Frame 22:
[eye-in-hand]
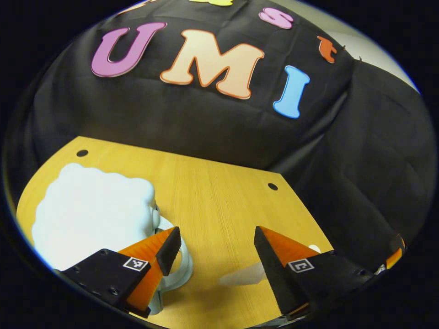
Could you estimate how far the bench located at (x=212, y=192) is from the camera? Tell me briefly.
The range from the camera to the bench located at (x=212, y=192) is 19.0 in.
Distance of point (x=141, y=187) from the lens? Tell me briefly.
The distance between the lens and point (x=141, y=187) is 8.4 in.
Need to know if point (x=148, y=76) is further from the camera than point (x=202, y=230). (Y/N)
Y
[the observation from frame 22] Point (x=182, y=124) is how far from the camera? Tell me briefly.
Seen from the camera, point (x=182, y=124) lies at a depth of 21.1 in.
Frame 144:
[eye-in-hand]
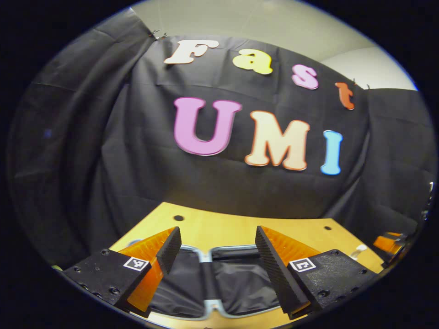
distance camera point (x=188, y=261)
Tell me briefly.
The camera is separated from point (x=188, y=261) by 12.0 in.
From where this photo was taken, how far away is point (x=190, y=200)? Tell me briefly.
In this image, the depth of point (x=190, y=200) is roughly 28.8 in.
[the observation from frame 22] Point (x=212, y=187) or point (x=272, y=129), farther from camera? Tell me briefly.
Given point (x=212, y=187) and point (x=272, y=129), the farther one from the lens is point (x=272, y=129).
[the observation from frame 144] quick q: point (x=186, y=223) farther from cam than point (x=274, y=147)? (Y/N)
N
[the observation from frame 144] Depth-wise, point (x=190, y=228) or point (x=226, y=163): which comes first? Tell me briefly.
From the camera's viewpoint, the closer of point (x=190, y=228) and point (x=226, y=163) is point (x=190, y=228).
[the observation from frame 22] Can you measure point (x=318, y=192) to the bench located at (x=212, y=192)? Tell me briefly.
Measured point to point, point (x=318, y=192) and the bench located at (x=212, y=192) are 25.3 in apart.
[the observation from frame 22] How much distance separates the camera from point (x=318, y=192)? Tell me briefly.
Point (x=318, y=192) is at a depth of 27.6 in.
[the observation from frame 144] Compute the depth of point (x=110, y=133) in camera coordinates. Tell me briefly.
Point (x=110, y=133) is at a depth of 24.8 in.
